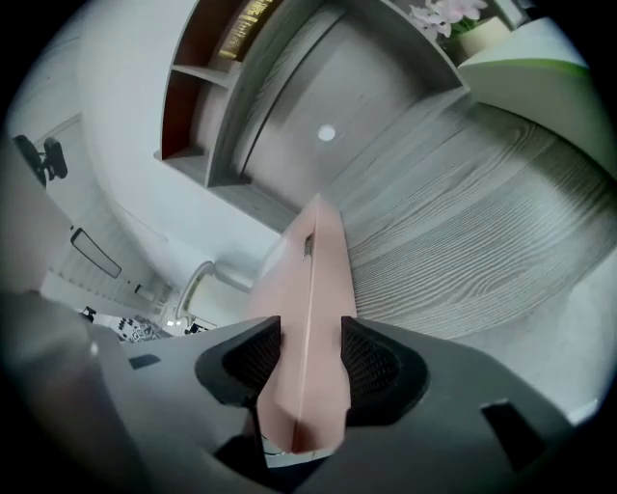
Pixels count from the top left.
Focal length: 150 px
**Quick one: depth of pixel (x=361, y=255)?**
I'd say 17.3 centimeters.

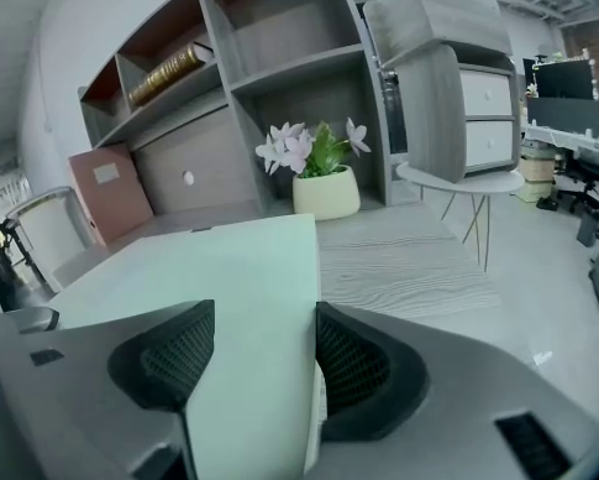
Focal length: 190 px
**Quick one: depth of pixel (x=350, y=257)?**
I'd say 23.6 centimeters.

